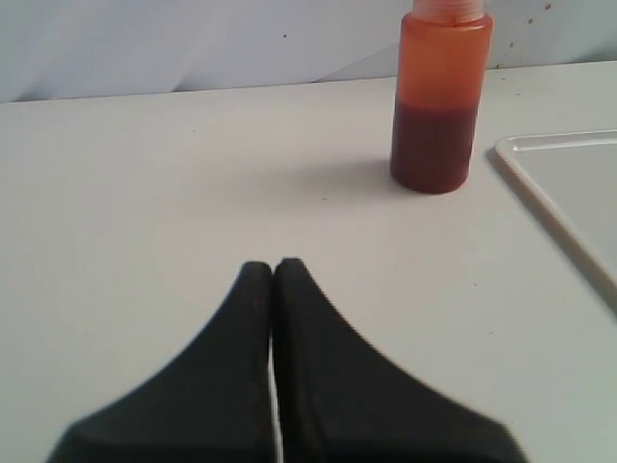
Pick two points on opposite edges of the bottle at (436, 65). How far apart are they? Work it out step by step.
Real span: about 6.4 cm
Opposite edges: (399, 61), (483, 72)
Span in pixels = sqrt((483 - 399)^2 + (72 - 61)^2) = 85 px
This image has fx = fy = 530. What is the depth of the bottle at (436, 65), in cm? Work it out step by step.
Depth = focal length * real span / span in pixels = 530 * 6.4 / 85 = 39.9 cm
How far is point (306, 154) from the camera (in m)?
0.530
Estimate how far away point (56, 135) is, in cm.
59.0
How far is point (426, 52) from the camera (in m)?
0.413
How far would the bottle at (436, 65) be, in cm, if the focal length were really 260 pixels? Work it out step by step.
Depth = focal length * real span / span in pixels = 260 * 6.4 / 85 = 19.6 cm
